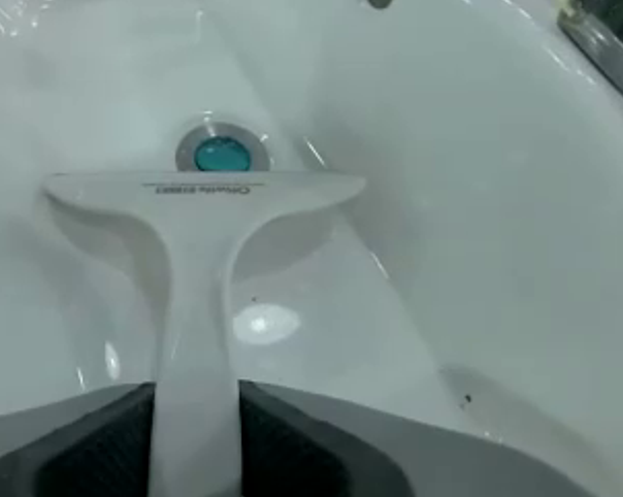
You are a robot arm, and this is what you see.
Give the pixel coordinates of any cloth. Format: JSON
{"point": null}
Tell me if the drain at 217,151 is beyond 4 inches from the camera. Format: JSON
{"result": true}
